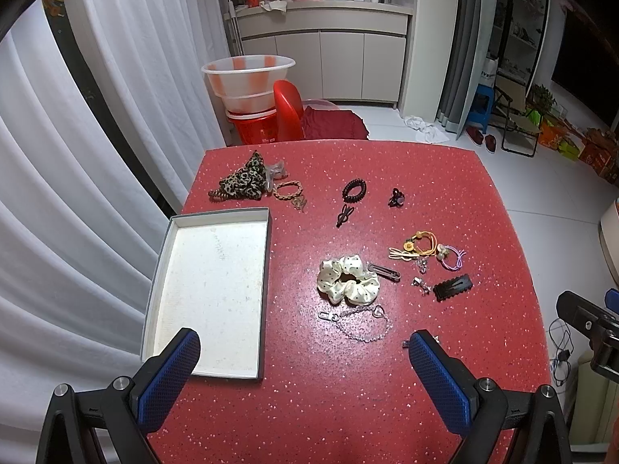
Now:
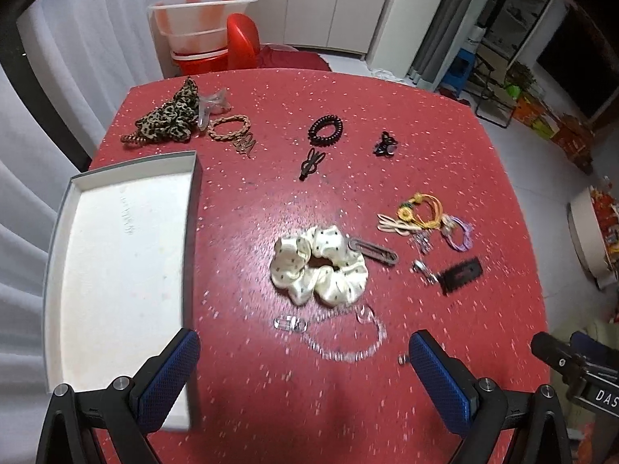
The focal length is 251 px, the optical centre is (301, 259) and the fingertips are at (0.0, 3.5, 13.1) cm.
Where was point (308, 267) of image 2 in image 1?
[341, 281]
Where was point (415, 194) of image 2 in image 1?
[417, 232]
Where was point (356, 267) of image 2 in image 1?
[371, 281]
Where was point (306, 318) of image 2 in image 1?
[338, 313]
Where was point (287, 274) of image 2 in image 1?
[326, 284]
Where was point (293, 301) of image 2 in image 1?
[330, 302]
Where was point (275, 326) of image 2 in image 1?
[319, 317]
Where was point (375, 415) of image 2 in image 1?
[385, 384]
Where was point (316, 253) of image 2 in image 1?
[345, 271]
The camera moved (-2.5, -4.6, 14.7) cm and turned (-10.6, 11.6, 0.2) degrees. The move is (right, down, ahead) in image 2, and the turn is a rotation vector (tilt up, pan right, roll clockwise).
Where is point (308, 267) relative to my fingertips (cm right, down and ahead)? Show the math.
In image 1: (341, 281)
Lens distortion: small
Corrected for the turn = (341, 281) rotated by (10.6, -11.6, -0.2) degrees = (290, 234)
Disparity in y = 234 - 267 = -33 px
Pixels from centre = 234 - 259 = -25 px
Depth = (focal length × move down - pixels from centre × move ahead) / disparity = (251 × (-4.6) - (-25) × 14.7) / (-33) = (-1154.6 - (-367.5)) / (-33) = -787.1 / (-33) = 23.9 cm
Right of the camera = (x - centre x) × depth / focal length = (308 - 301) × 23.9 / 251 = 0.7 cm
Down from the camera = (y - centre y) × depth / focal length = (267 - 259) × 23.9 / 251 = 0.8 cm
Offset = (right, down, depth) - fingertips = (0.7, 0.8, 23.9) - (0.0, 3.5, 13.1) = (0.7, -2.7, 10.8) cm
Would closing now pinch that exact spot? no
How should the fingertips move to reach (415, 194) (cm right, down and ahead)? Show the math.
In image 1: (417, 232)
Lens distortion: large, but it mostly cancels out here
Corrected for the turn = (417, 232) rotated by (10.6, -11.6, -0.2) degrees = (363, 187)
Disparity in x = 363 - 415 = -52 px
Pixels from centre = 363 - 301 = 62 px
Depth = (focal length × move right - pixels from centre × move ahead) / disparity = (251 × (-2.5) - 62 × 14.7) / (-52) = (-627.5 - 911.4) / (-52) = -1538.9 / (-52) = 29.6 cm
Right of the camera ≈ 14.9 cm
Down from the camera ≈ -8.5 cm
Offset = (right, down, depth) - fingertips = (14.9, -8.5, 29.6) - (0.0, 3.5, 13.1) = (14.9, -12.0, 16.5) cm
Would closing now pinch that exact spot? no
